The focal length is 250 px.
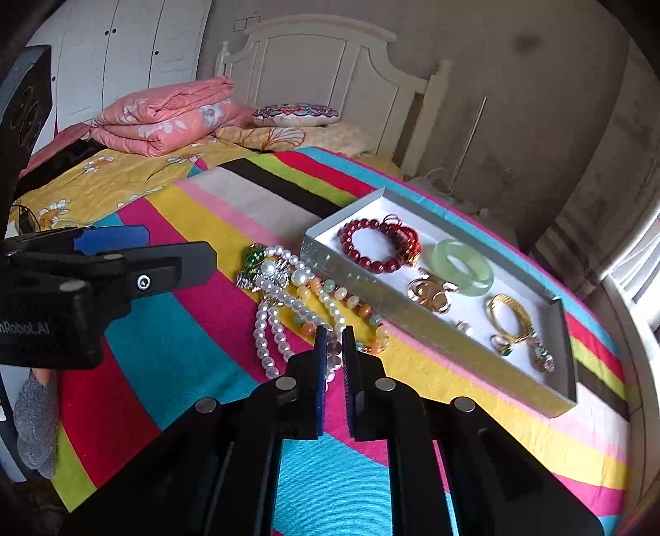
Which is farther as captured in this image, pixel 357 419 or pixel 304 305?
pixel 304 305

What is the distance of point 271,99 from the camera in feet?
3.969

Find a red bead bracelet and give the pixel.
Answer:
(373, 243)

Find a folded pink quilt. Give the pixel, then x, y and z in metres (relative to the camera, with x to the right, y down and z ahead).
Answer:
(165, 116), at (-0.624, -0.588, 0.667)

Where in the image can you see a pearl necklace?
[274, 313]

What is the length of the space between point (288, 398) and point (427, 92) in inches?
44.98

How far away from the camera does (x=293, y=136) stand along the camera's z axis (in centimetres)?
81.8

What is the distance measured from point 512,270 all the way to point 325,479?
30.4cm

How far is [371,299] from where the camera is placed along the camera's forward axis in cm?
18.7

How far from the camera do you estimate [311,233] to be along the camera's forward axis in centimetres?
20.5

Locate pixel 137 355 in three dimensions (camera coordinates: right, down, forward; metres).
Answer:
(-0.126, 0.053, 0.122)

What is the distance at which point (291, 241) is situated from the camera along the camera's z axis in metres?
0.237

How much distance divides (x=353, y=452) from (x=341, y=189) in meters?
0.321

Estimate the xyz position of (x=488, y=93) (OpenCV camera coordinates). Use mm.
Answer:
(643, -733, 697)

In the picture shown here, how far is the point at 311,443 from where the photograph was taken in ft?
0.382

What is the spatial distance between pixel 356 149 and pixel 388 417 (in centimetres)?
105.4

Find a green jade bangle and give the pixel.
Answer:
[464, 266]

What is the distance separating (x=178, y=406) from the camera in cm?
11.1

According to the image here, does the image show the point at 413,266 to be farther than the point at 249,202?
No

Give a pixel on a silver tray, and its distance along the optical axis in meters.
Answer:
(351, 272), 0.185 meters

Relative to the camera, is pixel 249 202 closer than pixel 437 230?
Yes

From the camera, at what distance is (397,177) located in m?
0.940

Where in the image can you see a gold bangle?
(510,316)
